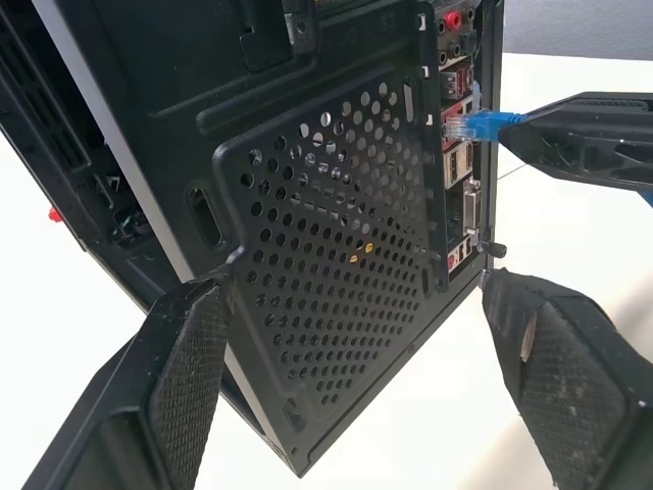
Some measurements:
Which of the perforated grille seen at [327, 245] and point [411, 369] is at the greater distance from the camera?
point [411, 369]
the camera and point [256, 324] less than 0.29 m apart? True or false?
true
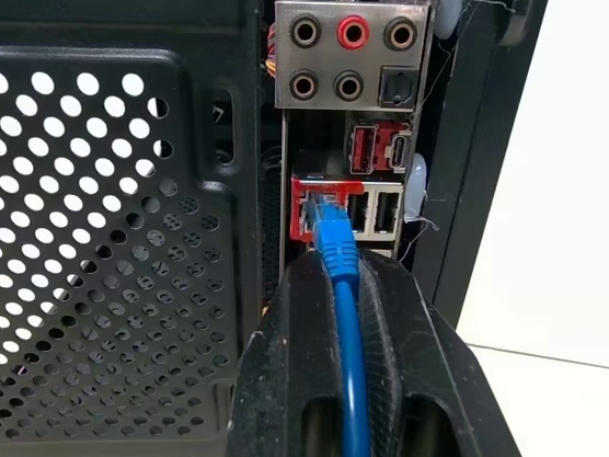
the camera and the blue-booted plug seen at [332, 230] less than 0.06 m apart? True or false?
false
